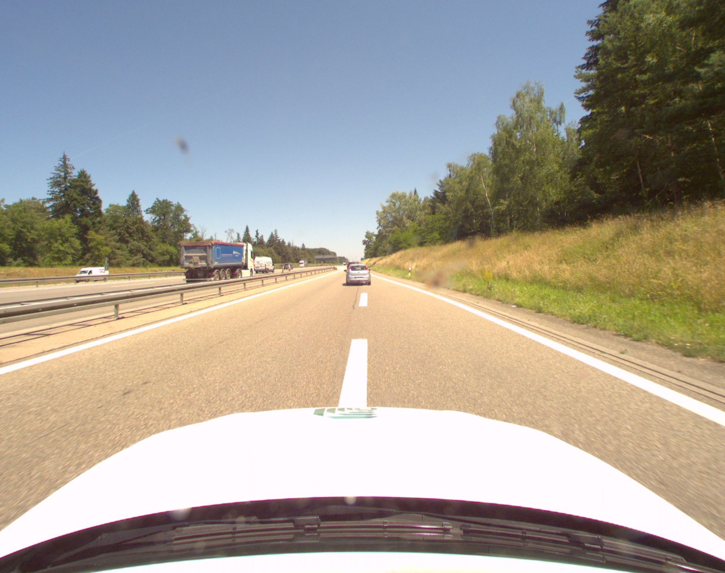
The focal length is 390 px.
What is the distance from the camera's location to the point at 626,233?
49.2 feet

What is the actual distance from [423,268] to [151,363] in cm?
3314

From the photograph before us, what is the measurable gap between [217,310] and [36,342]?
230 inches

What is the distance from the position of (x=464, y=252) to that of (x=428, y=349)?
92.1ft

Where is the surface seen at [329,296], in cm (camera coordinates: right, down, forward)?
(-157, 45, 1820)

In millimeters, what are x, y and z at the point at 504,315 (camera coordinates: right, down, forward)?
(3937, 772, 11239)

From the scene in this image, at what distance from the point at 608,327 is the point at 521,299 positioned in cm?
450

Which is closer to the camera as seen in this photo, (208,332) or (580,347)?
(580,347)

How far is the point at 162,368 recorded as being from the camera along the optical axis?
5.77 meters

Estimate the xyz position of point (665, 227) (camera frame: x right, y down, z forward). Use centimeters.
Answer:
(1016, -202, 1366)

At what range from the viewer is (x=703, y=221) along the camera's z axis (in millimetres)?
12607

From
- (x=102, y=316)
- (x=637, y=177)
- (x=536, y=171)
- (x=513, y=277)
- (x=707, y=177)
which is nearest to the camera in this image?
(x=102, y=316)

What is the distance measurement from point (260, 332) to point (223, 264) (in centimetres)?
2475

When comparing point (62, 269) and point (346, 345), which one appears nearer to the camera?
point (346, 345)

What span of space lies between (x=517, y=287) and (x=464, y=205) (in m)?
46.7

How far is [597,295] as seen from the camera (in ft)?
39.7

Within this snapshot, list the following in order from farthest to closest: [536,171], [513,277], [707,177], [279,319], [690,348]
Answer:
1. [536,171]
2. [707,177]
3. [513,277]
4. [279,319]
5. [690,348]

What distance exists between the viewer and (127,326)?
9.56 m

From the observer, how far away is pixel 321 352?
677 cm

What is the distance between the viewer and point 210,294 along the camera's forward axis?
20015 millimetres

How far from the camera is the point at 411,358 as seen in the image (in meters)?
6.39

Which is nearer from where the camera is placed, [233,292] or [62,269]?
[233,292]

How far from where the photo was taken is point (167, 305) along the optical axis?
14.7 metres
